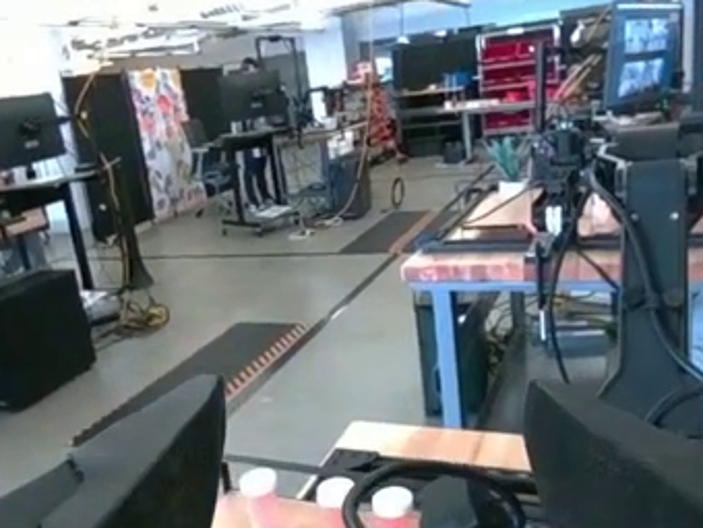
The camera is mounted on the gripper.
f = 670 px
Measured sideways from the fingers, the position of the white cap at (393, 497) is 3.5 centimeters right.
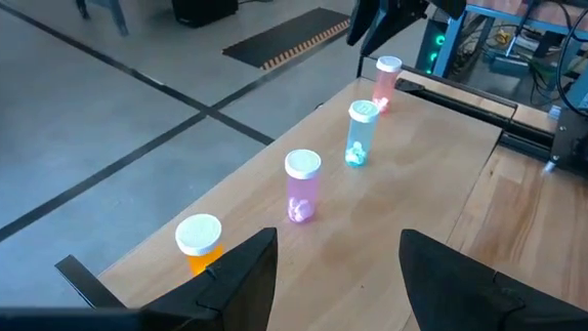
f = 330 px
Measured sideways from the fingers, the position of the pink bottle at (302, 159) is 1.9 centimeters left.
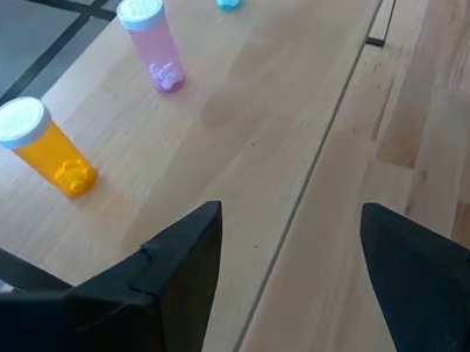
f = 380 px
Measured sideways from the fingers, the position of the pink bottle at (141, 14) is 7.9 centimeters left.
